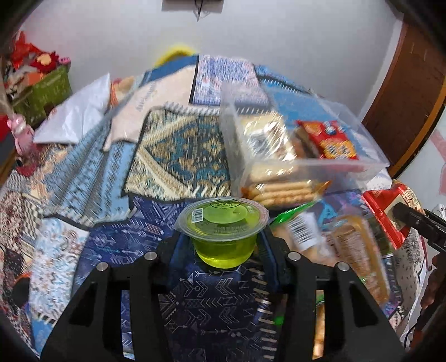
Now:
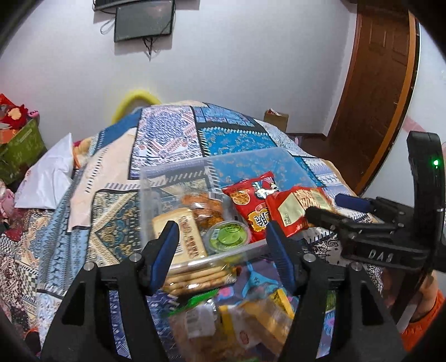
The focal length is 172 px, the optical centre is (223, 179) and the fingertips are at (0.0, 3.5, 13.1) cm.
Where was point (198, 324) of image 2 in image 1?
[310, 231]
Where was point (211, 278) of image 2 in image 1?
[302, 192]
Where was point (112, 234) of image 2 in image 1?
[167, 150]
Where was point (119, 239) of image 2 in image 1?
[177, 155]
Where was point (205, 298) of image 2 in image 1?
[303, 209]
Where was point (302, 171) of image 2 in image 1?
[361, 127]
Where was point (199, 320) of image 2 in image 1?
[311, 226]
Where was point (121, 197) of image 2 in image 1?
[180, 118]
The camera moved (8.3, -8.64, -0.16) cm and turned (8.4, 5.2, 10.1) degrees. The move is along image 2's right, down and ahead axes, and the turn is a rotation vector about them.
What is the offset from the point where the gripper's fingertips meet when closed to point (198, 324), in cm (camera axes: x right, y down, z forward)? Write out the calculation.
In image 1: (310, 231)
Lens distortion: too large to triangulate
Depth ≈ 11.4 cm
Right of the camera ≈ -2.3 cm
Down from the camera ≈ 13.2 cm
From the fingertips = (right, down, depth) - fingertips = (-2.3, 13.2, 11.4) - (0.0, 3.5, 13.1) = (-2.3, 9.7, -1.7) cm
Would the fingertips close on that exact spot? no
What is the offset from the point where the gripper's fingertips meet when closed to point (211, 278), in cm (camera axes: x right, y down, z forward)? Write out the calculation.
In image 1: (302, 192)
Lens distortion: too large to triangulate
Depth ≈ 16.9 cm
Right of the camera ≈ -1.4 cm
Down from the camera ≈ 11.1 cm
From the fingertips = (right, down, depth) - fingertips = (-1.4, 11.1, 16.9) - (0.0, 3.5, 13.1) = (-1.4, 7.6, 3.8) cm
Would the fingertips close on that exact spot? no
